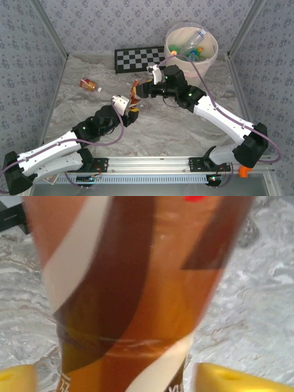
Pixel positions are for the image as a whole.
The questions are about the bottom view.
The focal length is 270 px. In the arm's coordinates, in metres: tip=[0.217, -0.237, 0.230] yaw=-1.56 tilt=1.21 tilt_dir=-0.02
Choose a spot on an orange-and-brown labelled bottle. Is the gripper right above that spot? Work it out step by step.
Orange-and-brown labelled bottle: at (127, 286)
Where the gripper would land: (114, 379)
Offset right in the image ≈ -0.001 m
Offset up in the image ≈ 0.001 m
Image right, in the arm's axes = (cos(yaw), sin(yaw)) = (cos(-1.56), sin(-1.56)) = (0.011, -1.000)
Image up, in the arm's axes = (-sin(yaw), cos(yaw)) = (1.000, 0.011)
Move = offset right × image right + offset up × image up = -0.001 × (0.011, -1.000) + 0.001 × (1.000, 0.011) = (0.001, 0.001) m
Target = tip + move = (0.217, -0.237) + (0.001, 0.001) = (0.218, -0.236) m
Length of the move = √(0.001² + 0.001²) = 0.001 m
Lined up (within 0.02 m)? 0.001 < 0.02, so yes
